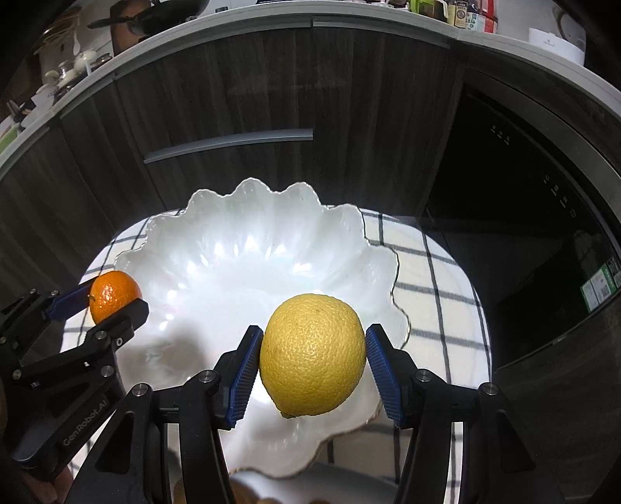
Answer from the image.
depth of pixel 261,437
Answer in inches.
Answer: 5.9 inches.
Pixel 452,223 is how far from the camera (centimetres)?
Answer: 61.6 centimetres.
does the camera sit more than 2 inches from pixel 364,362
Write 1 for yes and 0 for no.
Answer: 1
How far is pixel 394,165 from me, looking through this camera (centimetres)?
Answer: 69.1 centimetres.
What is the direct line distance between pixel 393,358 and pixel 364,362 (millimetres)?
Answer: 25 millimetres.
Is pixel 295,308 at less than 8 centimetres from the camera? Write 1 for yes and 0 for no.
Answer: 0
